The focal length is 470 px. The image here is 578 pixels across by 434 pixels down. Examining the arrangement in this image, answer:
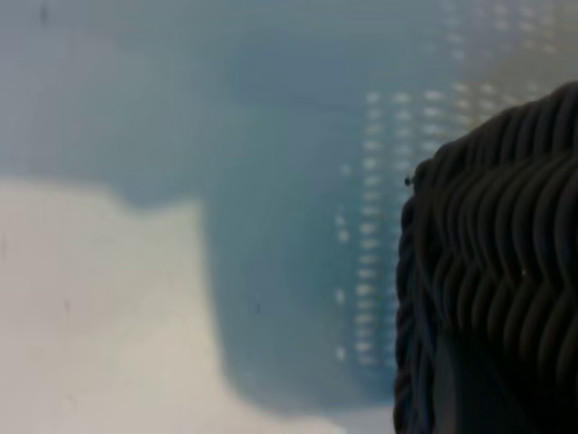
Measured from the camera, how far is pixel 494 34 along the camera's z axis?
119 millimetres

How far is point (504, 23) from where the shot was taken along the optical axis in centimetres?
12.0

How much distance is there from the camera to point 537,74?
12.6 centimetres

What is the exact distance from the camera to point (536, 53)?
0.412 feet

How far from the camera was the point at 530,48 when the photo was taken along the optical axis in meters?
0.125

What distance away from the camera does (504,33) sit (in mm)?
120

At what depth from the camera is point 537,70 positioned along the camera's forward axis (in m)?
0.125

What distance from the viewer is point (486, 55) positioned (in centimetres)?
12.1
